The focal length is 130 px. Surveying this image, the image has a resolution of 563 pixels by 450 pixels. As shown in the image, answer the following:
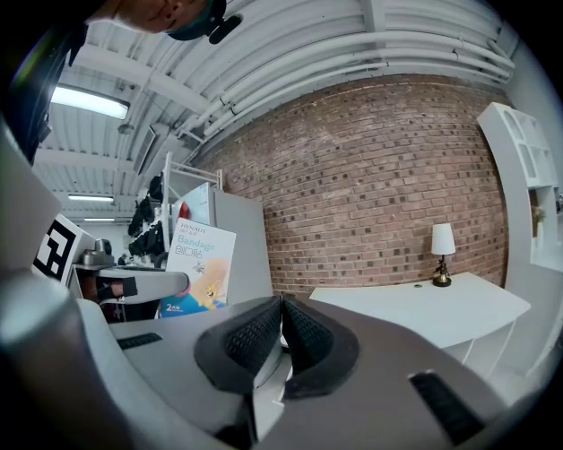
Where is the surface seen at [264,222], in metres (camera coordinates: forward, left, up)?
(1.208, 0.149, 0.020)

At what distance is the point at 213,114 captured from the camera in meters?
1.078

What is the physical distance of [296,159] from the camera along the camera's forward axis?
1069 mm

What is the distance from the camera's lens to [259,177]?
123.6cm

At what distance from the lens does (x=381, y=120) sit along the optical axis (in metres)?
0.751

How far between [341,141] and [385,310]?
3.797 ft

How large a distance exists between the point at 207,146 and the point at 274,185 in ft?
4.393

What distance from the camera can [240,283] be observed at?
789 mm

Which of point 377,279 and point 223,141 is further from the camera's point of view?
point 223,141

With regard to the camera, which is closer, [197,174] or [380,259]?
[380,259]

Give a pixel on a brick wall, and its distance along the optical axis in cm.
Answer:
(382, 174), 78.5 cm

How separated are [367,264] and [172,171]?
1689mm

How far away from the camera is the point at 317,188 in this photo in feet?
3.262

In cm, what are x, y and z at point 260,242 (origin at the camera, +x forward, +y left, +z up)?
(104.7, 16.5, -13.7)

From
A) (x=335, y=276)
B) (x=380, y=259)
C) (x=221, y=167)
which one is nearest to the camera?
(x=380, y=259)

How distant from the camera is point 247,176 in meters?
1.301

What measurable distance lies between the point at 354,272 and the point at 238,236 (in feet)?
2.757

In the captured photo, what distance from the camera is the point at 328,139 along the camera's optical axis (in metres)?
0.946
